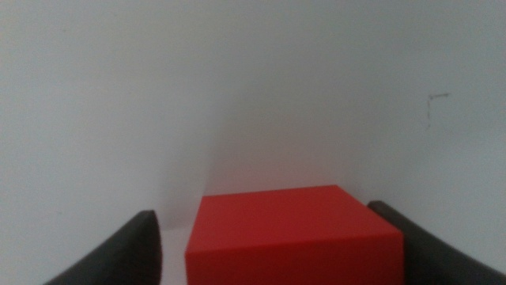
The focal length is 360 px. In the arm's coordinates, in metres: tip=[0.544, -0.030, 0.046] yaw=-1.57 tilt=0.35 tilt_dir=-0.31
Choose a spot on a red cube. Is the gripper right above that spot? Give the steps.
Red cube: pixel (292, 233)
Spot straight below the gripper: (264, 235)
Offset right in the image ~ 0.004 m
Offset up in the image ~ 0.007 m
Image right, in the arm's axes = (cos(yaw), sin(yaw)) = (cos(-1.57), sin(-1.57)) = (0.001, -1.000)
Image up, in the arm's axes = (-sin(yaw), cos(yaw)) = (1.000, 0.001)
Move = offset right * image right + offset up * image up = 0.004 * (0.001, -1.000) + 0.007 * (1.000, 0.001) = (0.007, -0.004) m
New position = tip + move = (0.544, -0.030) + (0.007, -0.004) = (0.551, -0.034) m
Length of the move = sqrt(0.007**2 + (-0.004)**2) = 0.008 m
Lined up (within 0.02 m)? 0.008 < 0.02, so yes
